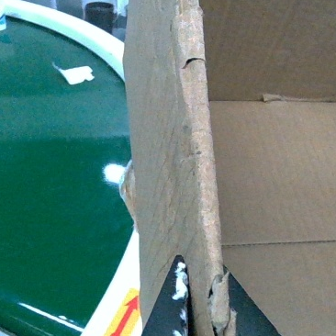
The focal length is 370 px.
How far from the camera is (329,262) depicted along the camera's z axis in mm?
282

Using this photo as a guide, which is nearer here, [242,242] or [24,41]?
[242,242]

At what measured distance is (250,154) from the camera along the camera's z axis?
0.34 metres

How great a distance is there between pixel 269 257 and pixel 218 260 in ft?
0.73

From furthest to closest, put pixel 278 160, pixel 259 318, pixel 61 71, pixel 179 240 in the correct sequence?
1. pixel 61 71
2. pixel 278 160
3. pixel 179 240
4. pixel 259 318

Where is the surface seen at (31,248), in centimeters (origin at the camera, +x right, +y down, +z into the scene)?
(-19.0, 11.2, 50.8)

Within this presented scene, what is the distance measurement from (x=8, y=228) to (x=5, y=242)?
0.03 m

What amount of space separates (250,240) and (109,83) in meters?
0.67

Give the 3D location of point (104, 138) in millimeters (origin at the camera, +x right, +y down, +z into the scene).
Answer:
(-124, -58, 726)

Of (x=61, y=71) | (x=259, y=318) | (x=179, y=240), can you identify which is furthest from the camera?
(x=61, y=71)

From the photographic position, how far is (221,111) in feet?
1.18

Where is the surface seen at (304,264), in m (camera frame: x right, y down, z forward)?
(0.103, 0.073, 0.280)

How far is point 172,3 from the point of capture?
0.363 feet

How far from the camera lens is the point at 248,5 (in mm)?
270

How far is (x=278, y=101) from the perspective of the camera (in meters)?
0.37

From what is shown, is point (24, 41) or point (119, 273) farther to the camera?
point (24, 41)

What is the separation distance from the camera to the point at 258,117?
35.9cm

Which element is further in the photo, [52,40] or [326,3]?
[52,40]

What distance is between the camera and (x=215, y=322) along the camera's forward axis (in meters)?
0.07

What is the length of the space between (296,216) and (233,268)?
0.250ft

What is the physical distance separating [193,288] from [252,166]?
0.26 m

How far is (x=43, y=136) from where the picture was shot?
703mm

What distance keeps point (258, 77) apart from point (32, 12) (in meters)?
0.91
